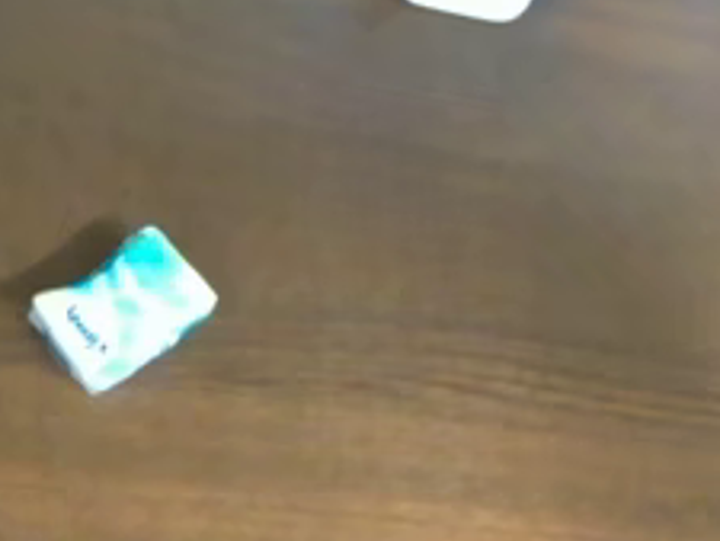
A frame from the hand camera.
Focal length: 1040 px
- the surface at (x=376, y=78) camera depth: 647 mm
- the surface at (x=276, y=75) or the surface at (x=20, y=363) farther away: The surface at (x=276, y=75)
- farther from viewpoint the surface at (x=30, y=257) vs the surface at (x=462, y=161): The surface at (x=462, y=161)
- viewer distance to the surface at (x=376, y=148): 619 mm
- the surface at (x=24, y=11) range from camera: 590 mm
